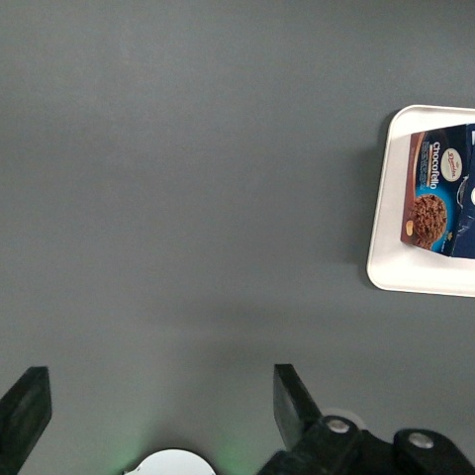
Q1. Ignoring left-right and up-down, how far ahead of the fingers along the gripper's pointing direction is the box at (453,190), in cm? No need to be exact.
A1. 29 centimeters forward.

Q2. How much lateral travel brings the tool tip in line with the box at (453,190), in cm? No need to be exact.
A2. About 32 centimeters to the right.

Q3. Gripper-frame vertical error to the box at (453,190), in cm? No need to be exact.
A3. It's 7 centimeters up.

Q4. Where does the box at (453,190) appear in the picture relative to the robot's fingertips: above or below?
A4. The box at (453,190) appears above the robot's fingertips in the picture.

